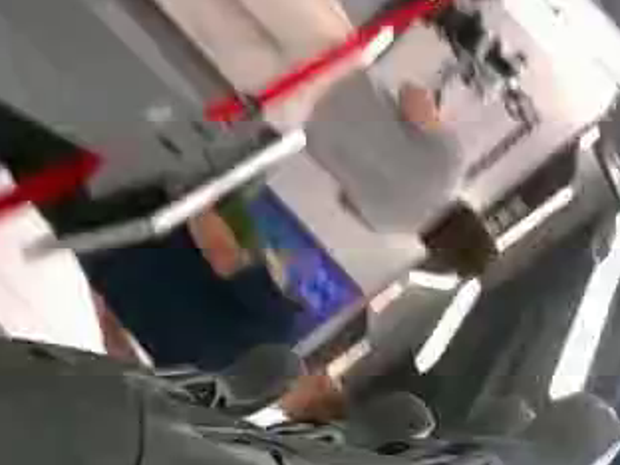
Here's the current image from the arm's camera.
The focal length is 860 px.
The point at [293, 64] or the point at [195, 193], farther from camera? point at [293, 64]
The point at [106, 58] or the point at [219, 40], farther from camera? point at [219, 40]
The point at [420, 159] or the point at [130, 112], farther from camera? point at [420, 159]
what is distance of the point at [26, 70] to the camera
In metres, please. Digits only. 1.57
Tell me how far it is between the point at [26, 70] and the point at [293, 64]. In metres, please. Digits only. 1.21
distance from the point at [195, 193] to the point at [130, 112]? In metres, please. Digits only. 0.25
